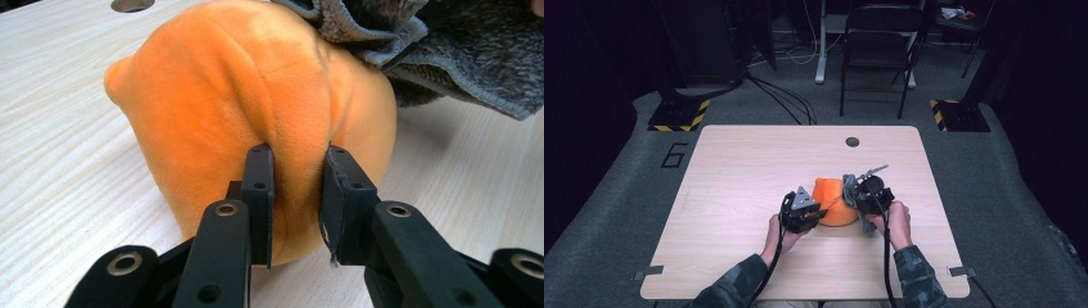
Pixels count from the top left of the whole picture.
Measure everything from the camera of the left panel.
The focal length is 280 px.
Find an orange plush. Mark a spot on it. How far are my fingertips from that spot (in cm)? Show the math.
Where the fingertips would meet: at (295, 173), depth ≈ 11.4 cm
Orange plush: at (256, 109), depth ≈ 9.3 cm
Forward = object depth - fingertip depth = 9.3 - 11.4 = -2.1 cm
Right of the fingertips ≈ -1.5 cm
Down from the fingertips ≈ -2.2 cm
Total distance = sqrt(forward^2 + right^2 + down^2) = sqrt((-2.1)^2 + (-1.5)^2 + (-2.2)^2) = 3.4 cm
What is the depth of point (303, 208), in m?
0.097
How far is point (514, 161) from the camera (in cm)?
19.9
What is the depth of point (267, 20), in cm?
9.5
